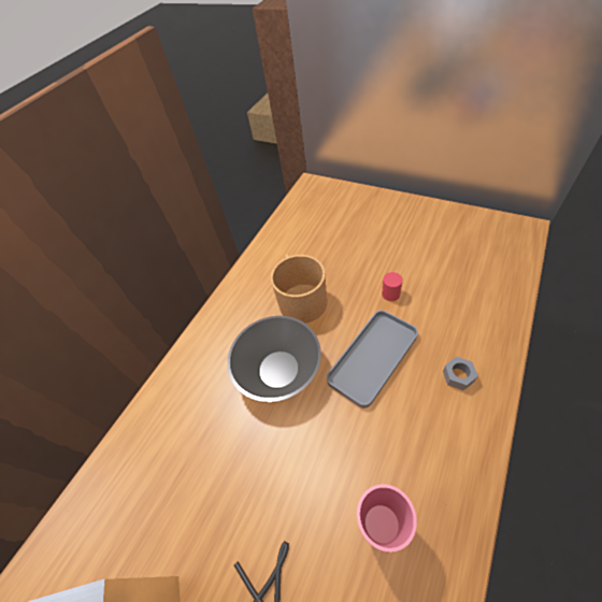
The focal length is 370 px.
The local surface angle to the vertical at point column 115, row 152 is 0 degrees.
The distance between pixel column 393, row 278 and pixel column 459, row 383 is 18.9 cm.
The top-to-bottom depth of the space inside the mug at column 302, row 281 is 7.5 cm.
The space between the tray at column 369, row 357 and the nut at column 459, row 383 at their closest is 5.7 cm.
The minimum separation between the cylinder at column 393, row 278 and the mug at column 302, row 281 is 9.4 cm.
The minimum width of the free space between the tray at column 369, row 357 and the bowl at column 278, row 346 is 2.6 cm.
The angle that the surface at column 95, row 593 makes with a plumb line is 90 degrees.
